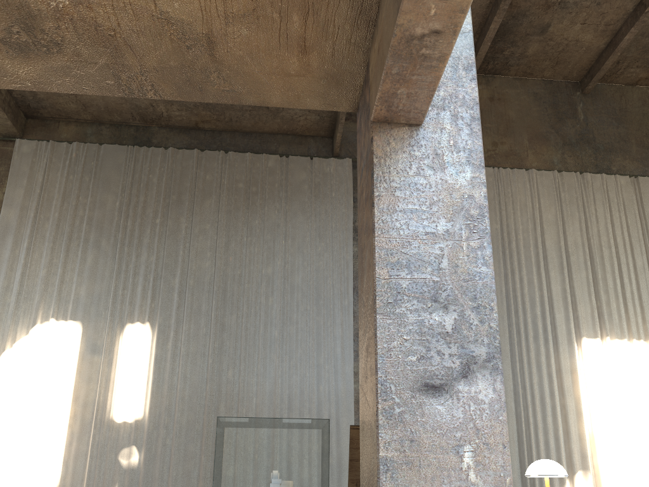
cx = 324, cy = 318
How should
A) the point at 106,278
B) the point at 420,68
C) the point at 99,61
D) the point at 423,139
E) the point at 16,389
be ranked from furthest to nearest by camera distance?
the point at 106,278 → the point at 16,389 → the point at 99,61 → the point at 423,139 → the point at 420,68

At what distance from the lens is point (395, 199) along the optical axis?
11.1ft

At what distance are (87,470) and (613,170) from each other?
1393 cm

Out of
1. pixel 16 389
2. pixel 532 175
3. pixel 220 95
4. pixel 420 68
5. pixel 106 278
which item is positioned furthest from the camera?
pixel 532 175

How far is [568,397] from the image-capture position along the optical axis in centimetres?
1190

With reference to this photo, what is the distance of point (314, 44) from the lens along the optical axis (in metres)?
3.62

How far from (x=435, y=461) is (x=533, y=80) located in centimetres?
1450

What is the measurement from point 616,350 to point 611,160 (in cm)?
507

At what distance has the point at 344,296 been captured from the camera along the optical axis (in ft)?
40.0

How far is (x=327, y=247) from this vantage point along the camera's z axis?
12.5 metres

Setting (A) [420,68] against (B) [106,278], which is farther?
(B) [106,278]

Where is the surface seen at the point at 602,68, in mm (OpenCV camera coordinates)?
(6888, -6194, 13805)

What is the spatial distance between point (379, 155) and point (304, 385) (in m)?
8.39

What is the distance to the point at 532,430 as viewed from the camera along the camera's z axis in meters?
11.7

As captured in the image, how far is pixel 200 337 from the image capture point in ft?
38.1

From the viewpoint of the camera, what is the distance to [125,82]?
3.98 metres

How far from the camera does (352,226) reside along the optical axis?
41.8 ft

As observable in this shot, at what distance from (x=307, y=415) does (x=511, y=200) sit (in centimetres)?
706

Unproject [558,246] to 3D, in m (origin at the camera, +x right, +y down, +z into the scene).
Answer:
(5.46, -1.68, 13.03)

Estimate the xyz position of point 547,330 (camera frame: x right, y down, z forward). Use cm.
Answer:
(493, 25, 1232)

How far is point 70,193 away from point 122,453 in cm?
588

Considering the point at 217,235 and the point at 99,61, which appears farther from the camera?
the point at 217,235

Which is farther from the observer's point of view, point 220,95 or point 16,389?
point 16,389
